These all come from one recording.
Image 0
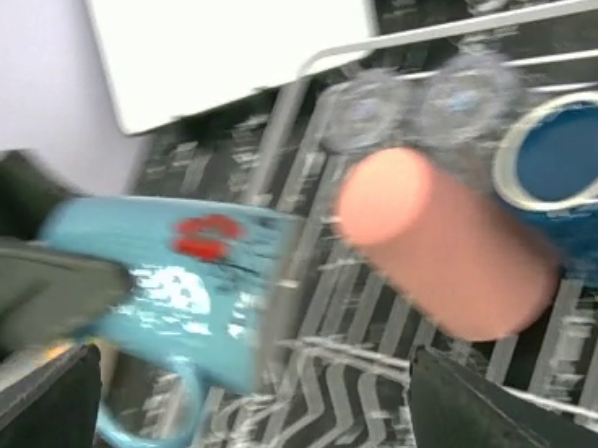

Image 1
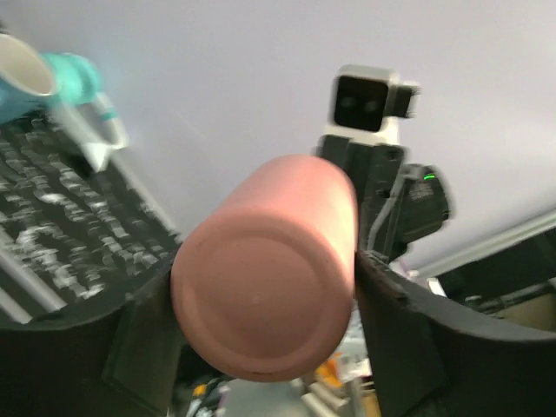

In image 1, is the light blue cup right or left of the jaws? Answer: left
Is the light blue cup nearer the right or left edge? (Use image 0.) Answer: left
